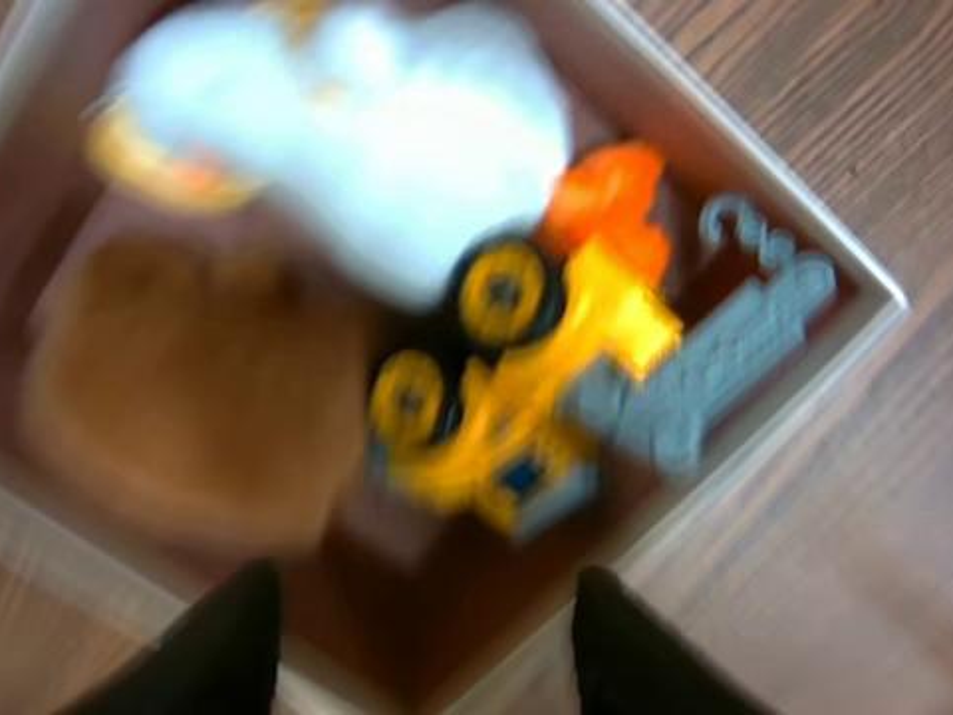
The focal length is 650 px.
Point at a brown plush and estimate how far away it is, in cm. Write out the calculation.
Position in the image: (199, 370)
Endpoints: (28, 368), (363, 422)
Size in pixels = √((363 − 28)² + (422 − 368)²) = 339 px
Actual size ≈ 9.6 cm
Depth = focal length × actual size ÷ size in pixels = 650 × 9.6 ÷ 339 = 18.4 cm
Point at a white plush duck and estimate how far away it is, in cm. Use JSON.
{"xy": [394, 116], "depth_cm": 15.7}
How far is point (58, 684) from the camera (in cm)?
30.8
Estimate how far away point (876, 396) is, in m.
0.259
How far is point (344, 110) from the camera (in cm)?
15.7
